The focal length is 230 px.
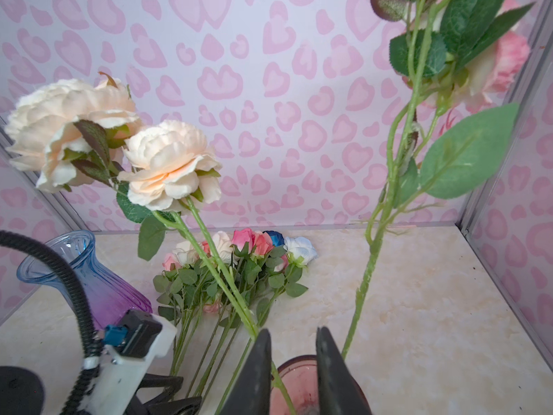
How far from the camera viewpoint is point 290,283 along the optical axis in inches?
20.73

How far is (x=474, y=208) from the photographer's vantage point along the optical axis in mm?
560

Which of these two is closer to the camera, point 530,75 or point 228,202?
point 530,75

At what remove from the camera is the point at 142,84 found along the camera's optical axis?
0.55m

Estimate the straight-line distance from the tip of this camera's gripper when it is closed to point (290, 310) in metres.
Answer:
0.42

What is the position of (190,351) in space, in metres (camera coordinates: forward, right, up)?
(0.460, -0.164, -0.262)

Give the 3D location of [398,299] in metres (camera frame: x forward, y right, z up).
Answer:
(0.466, 0.256, -0.180)

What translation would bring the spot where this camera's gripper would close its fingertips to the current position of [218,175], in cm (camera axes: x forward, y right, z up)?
(10.4, -5.3, 7.6)

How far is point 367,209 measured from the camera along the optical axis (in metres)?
0.64

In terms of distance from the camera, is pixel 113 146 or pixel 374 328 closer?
pixel 113 146

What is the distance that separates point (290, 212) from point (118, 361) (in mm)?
518

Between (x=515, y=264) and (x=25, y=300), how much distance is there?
1170 millimetres

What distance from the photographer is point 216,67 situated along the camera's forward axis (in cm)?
50.2

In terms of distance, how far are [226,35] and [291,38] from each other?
0.427ft

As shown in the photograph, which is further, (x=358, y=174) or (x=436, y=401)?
(x=358, y=174)

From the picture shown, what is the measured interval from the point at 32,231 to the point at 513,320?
1.20 metres

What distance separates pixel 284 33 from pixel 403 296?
1.810ft

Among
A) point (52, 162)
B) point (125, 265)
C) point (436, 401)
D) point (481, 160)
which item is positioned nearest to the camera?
point (481, 160)

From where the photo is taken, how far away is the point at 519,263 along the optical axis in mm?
456

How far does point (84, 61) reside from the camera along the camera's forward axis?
536 millimetres

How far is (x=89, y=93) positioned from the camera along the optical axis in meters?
0.15

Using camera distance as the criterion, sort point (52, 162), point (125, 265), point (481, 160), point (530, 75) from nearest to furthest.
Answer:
1. point (481, 160)
2. point (52, 162)
3. point (530, 75)
4. point (125, 265)

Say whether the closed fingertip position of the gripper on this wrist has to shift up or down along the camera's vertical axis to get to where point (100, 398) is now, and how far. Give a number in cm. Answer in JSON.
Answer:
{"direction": "down", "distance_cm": 10.5}

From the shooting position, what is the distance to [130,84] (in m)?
0.55

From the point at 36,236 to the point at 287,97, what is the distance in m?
0.82

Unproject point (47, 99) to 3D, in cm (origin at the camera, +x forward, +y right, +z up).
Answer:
(14.0, -12.8, 5.7)

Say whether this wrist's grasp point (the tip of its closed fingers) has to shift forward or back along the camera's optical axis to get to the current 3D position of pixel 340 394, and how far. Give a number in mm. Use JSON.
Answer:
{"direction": "back", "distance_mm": 33}
